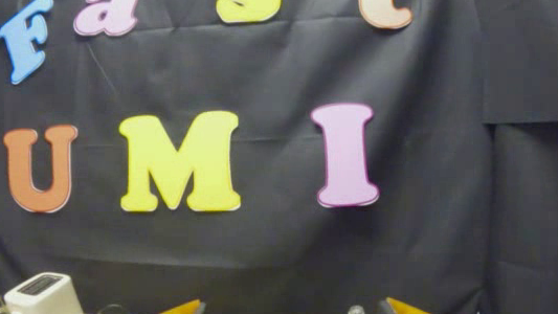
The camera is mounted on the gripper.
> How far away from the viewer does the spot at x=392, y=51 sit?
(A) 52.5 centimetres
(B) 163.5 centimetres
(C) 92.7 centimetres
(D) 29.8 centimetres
C
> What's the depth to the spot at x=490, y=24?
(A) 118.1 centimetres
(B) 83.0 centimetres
B
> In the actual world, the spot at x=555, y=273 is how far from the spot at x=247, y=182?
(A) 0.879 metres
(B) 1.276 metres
A
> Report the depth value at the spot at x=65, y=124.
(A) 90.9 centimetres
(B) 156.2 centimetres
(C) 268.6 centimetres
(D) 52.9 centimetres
A
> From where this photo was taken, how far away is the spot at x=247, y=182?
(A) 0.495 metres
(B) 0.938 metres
B
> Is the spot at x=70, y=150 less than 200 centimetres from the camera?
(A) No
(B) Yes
B
